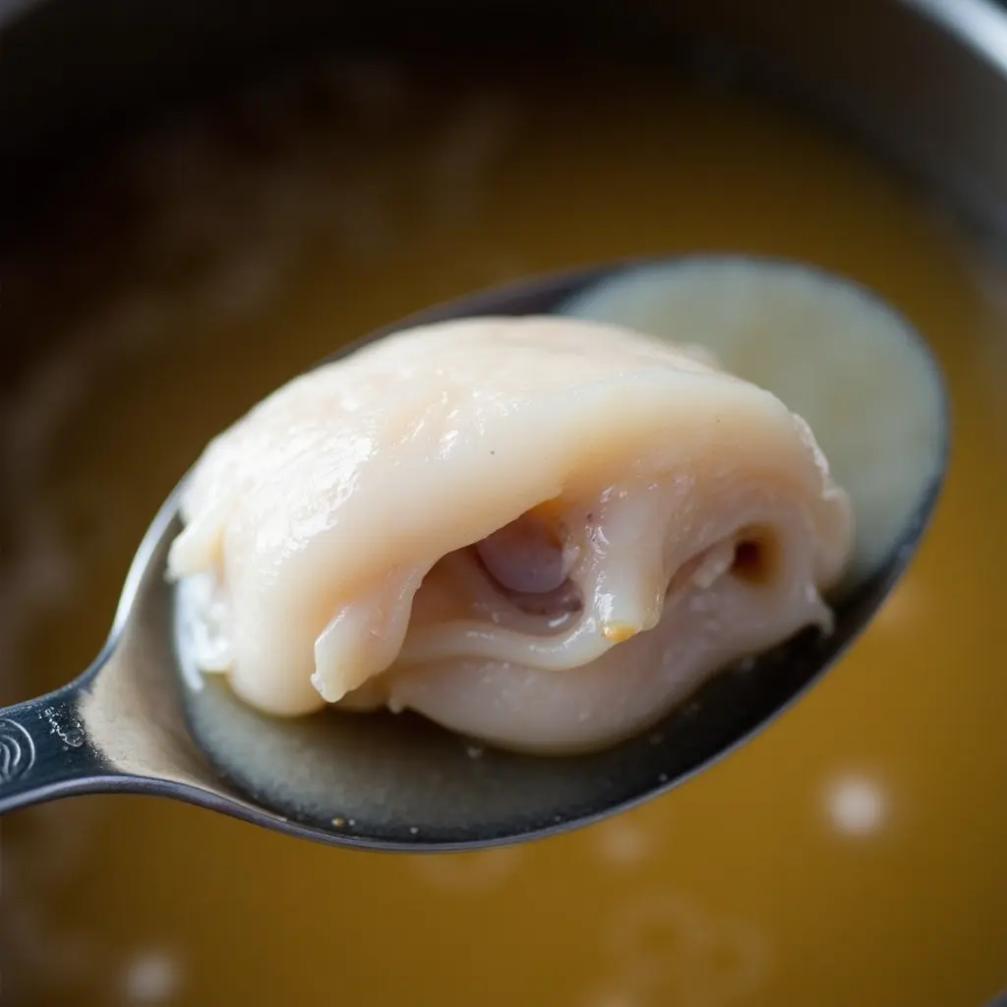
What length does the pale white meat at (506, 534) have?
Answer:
~50mm
